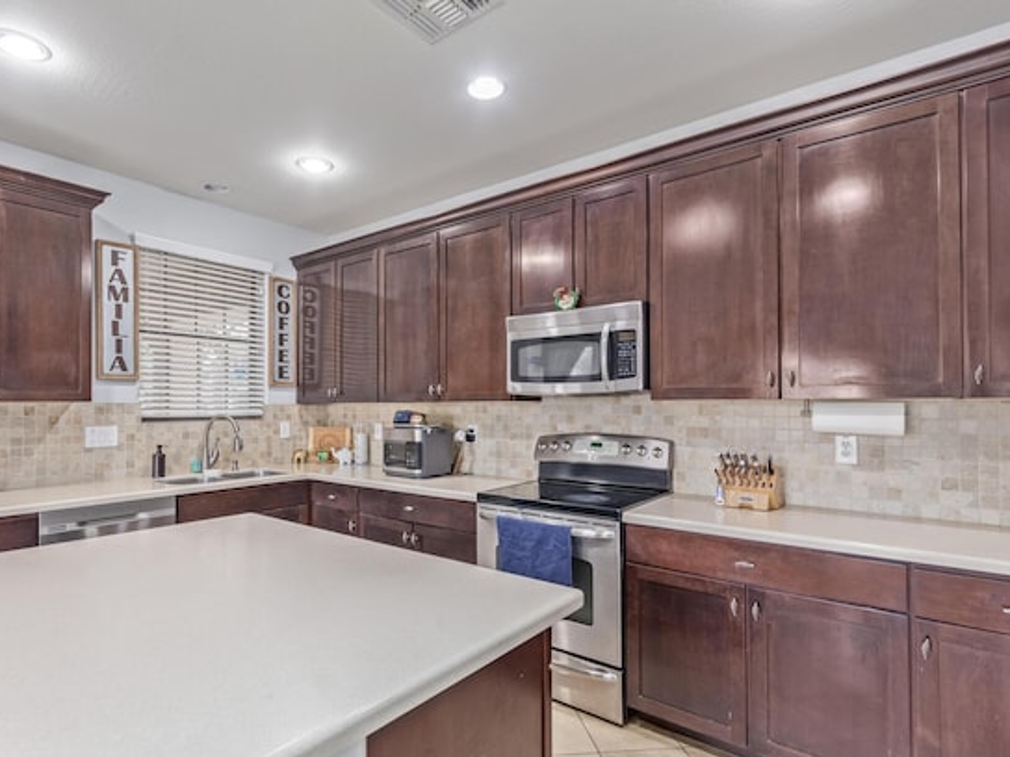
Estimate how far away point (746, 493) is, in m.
2.48
